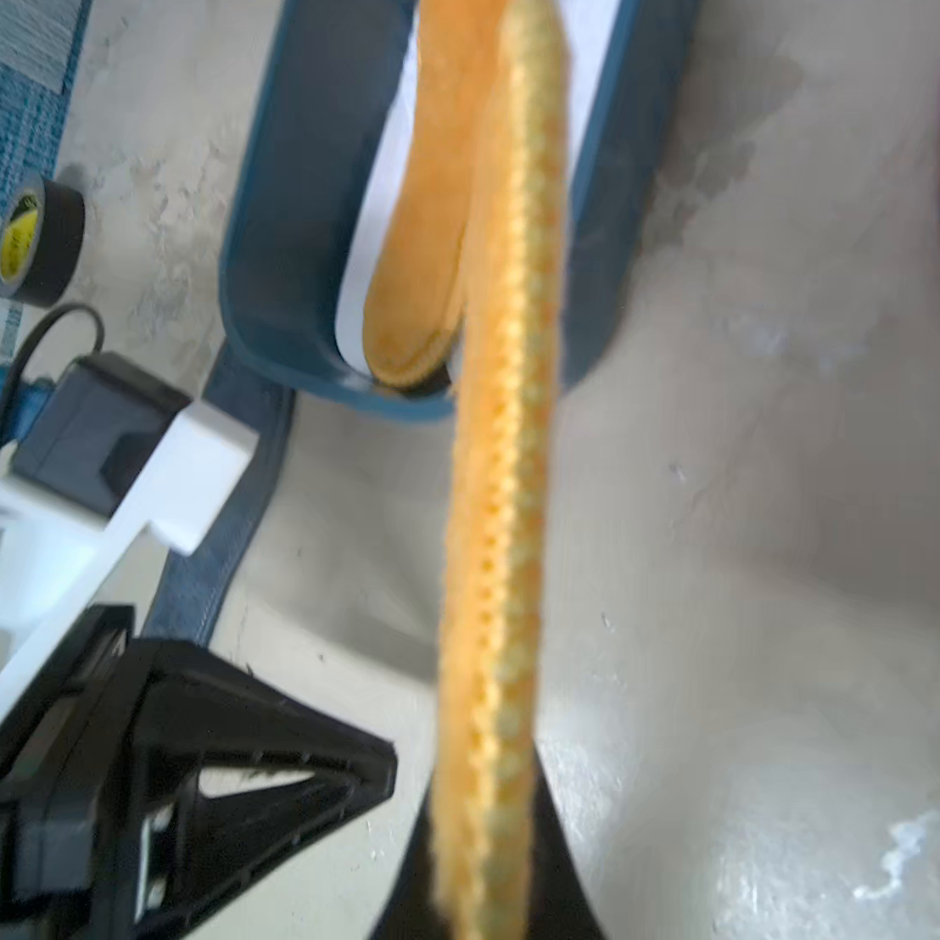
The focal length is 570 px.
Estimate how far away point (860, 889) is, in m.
0.150
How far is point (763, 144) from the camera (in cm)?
18.8
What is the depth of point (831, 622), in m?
0.162
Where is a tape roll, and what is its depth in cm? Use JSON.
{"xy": [42, 234], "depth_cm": 47.1}
